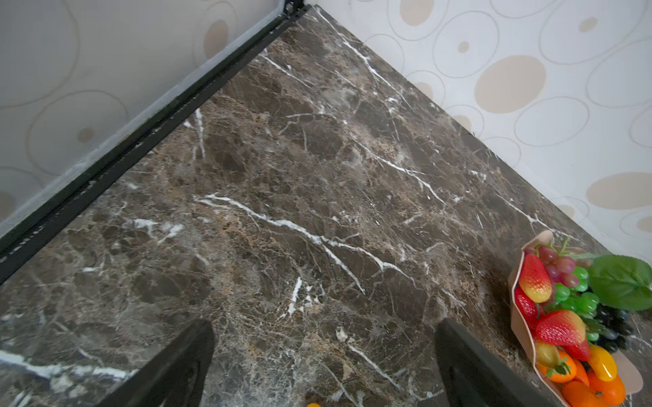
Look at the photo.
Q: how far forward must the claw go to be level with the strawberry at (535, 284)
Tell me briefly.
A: About 16.6 cm, forward only.
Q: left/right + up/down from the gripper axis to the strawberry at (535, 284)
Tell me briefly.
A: Shift 29.2 cm right and 14.4 cm down.
